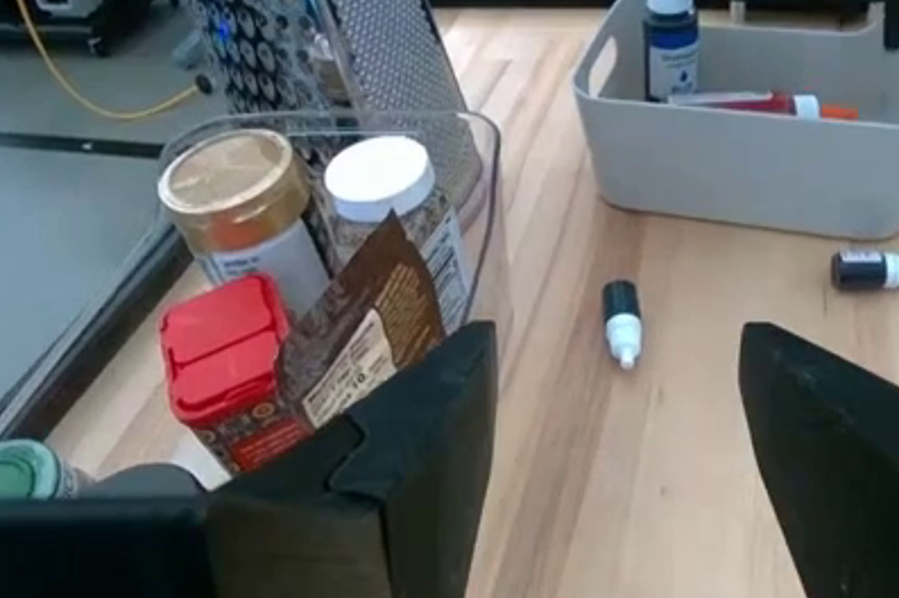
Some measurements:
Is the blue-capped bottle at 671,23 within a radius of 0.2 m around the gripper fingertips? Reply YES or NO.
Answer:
NO
